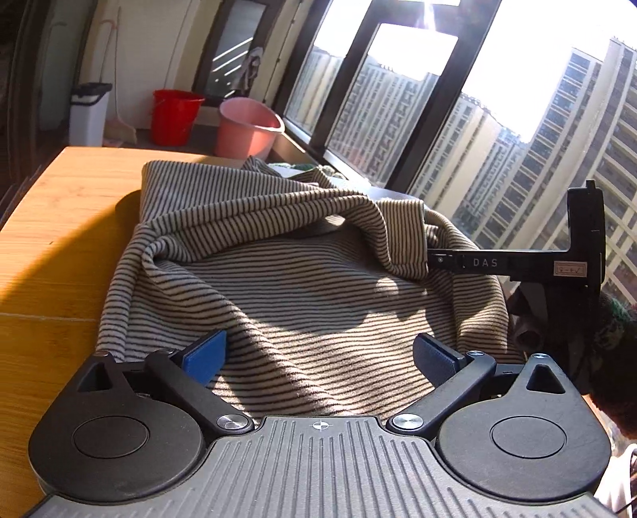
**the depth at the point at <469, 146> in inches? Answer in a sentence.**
It's about 37.8 inches away.

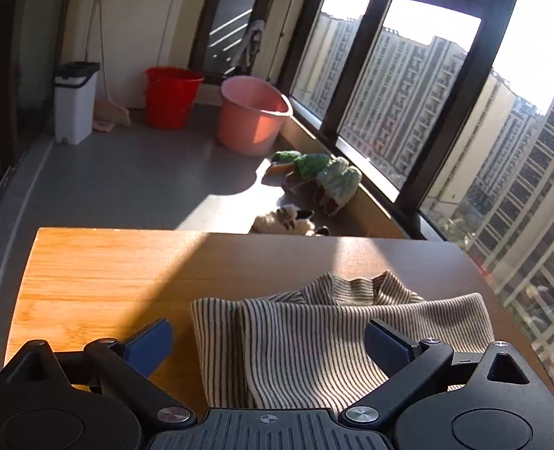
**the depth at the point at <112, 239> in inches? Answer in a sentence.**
It's about 10.5 inches away.

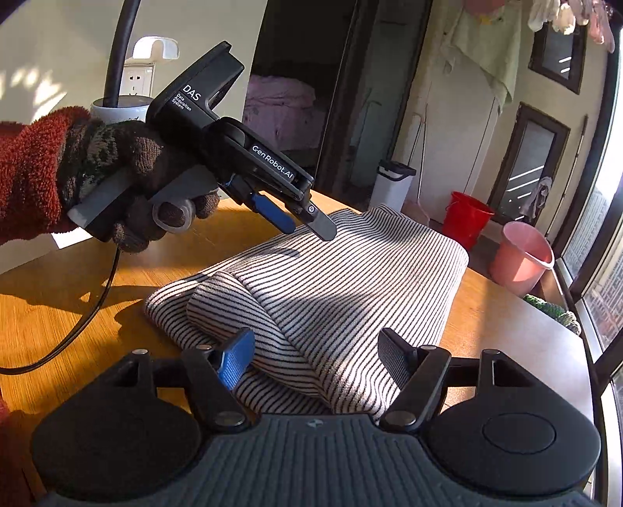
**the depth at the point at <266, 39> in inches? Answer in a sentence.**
It's about 47.5 inches away.

